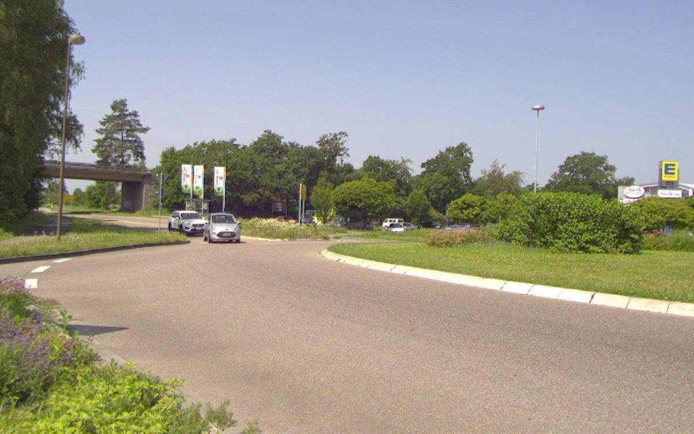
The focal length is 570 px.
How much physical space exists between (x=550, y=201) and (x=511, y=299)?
9.58m

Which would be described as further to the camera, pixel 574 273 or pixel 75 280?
pixel 574 273

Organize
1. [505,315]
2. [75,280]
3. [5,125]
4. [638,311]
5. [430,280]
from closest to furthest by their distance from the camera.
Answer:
1. [505,315]
2. [638,311]
3. [75,280]
4. [430,280]
5. [5,125]

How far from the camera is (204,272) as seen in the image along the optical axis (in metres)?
11.2

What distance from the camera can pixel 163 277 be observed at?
416 inches

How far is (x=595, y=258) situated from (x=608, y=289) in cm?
468

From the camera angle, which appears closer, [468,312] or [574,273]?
[468,312]

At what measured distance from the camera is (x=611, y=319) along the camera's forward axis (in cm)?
777

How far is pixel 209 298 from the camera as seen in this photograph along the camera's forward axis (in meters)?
8.43

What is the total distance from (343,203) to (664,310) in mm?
48254

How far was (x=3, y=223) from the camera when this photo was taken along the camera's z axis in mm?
29101

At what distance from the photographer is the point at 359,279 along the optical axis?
10.9 metres

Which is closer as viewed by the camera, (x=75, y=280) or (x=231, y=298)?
(x=231, y=298)

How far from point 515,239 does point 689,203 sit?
168ft

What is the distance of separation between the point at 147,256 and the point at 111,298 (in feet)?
22.3

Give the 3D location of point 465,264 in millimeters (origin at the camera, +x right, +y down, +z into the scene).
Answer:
(2320, 916, 11921)

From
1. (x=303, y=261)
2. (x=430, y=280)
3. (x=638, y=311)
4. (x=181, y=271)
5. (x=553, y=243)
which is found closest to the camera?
(x=638, y=311)

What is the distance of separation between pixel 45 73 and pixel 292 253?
69.9 feet

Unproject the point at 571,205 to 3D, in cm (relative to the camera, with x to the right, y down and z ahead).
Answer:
(647, -33, 1773)

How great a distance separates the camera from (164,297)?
827cm

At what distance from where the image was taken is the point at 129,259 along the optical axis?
13.8 meters

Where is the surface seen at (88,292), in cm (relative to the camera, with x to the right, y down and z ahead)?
(-406, 114, 857)

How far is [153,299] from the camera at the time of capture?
817cm
